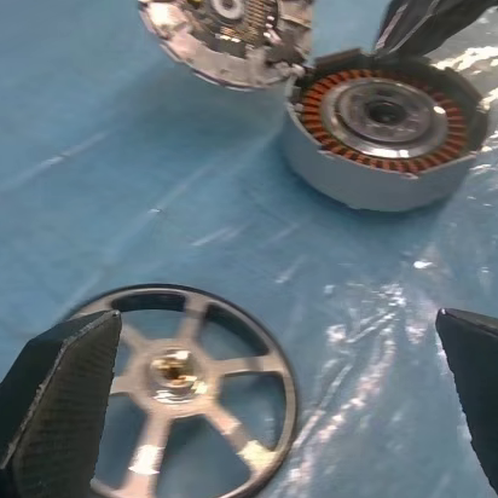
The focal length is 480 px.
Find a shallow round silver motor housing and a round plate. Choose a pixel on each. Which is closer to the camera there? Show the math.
Shallow round silver motor housing: at (384, 135), depth ≈ 21.1 cm
Round plate: at (169, 376), depth ≈ 16.2 cm
Depths: 16.2 < 21.1
Answer: round plate
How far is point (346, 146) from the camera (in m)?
0.21
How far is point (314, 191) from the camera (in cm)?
23.2
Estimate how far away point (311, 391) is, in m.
0.18
